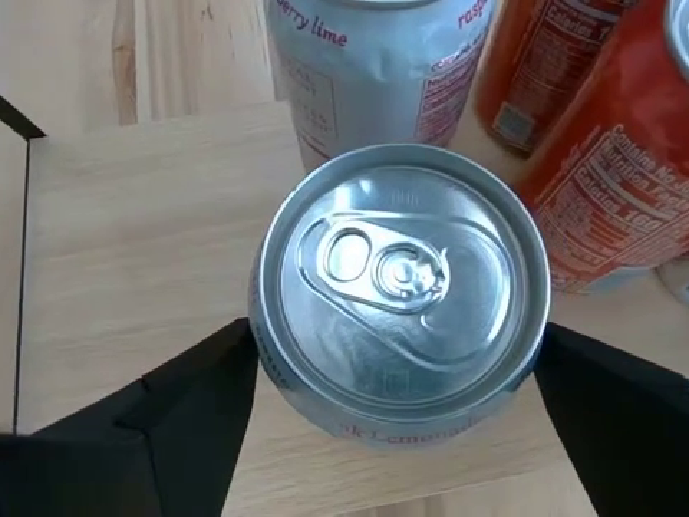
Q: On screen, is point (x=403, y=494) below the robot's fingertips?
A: Yes.
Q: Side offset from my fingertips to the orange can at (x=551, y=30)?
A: The lateral offset of the orange can at (x=551, y=30) from the gripper fingertips is 5.6 centimeters right.
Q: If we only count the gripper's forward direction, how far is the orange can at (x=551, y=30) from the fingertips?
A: For the fingertips to be even with the orange can at (x=551, y=30), the arm must advance 8.5 centimeters.
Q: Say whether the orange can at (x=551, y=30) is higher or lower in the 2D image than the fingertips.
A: The orange can at (x=551, y=30) is higher in the 2D image.
